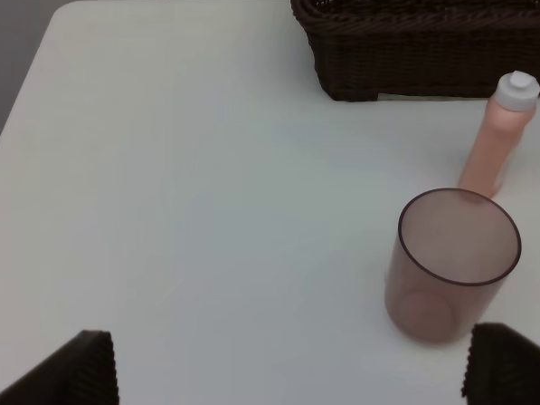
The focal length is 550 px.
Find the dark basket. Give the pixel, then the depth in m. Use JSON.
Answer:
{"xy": [435, 43], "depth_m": 0.481}

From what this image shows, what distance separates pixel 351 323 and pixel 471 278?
3.46 inches

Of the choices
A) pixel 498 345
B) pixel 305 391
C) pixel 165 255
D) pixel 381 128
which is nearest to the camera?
pixel 498 345

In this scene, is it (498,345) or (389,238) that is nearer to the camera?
(498,345)

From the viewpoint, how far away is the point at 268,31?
24.92 inches

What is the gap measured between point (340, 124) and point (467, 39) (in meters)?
0.131

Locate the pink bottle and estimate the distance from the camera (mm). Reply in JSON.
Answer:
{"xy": [499, 139], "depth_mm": 409}

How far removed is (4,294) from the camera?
41.9 centimetres

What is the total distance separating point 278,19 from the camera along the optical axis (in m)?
0.648

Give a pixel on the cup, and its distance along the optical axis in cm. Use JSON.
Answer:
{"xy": [453, 261], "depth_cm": 38.7}

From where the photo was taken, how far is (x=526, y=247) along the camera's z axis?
0.432m

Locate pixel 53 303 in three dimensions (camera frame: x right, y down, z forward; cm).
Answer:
(-16.1, 7.5, 41.3)

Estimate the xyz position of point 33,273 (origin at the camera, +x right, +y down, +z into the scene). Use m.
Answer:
(-0.184, 0.055, 0.431)

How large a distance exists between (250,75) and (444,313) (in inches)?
13.36

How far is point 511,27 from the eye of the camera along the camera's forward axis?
0.454 metres

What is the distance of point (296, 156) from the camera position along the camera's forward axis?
0.504 meters

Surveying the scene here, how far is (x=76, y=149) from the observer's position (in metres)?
0.519

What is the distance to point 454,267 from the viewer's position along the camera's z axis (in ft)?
1.276

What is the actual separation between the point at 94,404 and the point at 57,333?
1.057ft

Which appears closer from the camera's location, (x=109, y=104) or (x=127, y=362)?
(x=127, y=362)
